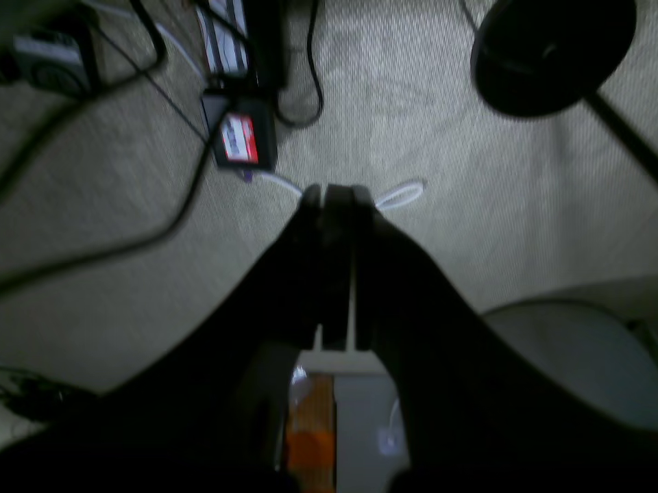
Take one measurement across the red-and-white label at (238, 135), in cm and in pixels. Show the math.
True span ≈ 7.4 cm
Edge pixels: (235, 114), (242, 161)
Span in pixels = √((242 - 235)² + (161 - 114)²) = 48 px
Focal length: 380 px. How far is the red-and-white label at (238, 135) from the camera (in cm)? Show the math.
Distance = focal length · true span / span in pixels = 380 · 7.4 / 48 = 58.6 cm
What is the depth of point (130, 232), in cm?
87.8
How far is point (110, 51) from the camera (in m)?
0.565
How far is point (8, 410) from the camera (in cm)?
178.8
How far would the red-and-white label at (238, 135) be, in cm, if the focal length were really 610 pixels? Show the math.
Distance = focal length · true span / span in pixels = 610 · 7.4 / 48 = 94.0 cm
